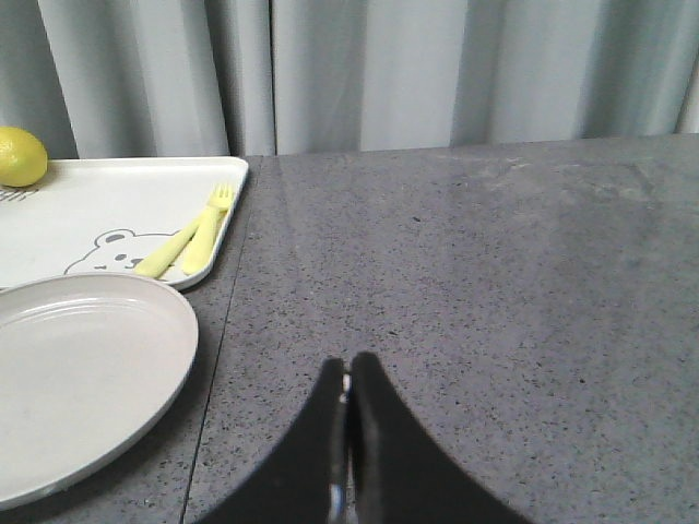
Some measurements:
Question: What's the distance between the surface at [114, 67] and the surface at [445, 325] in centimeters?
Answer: Roughly 52cm.

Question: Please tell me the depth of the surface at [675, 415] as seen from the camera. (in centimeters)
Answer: Depth: 32cm.

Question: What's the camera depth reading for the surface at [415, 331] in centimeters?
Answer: That's 39cm.

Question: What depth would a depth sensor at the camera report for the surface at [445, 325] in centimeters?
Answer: That's 40cm.

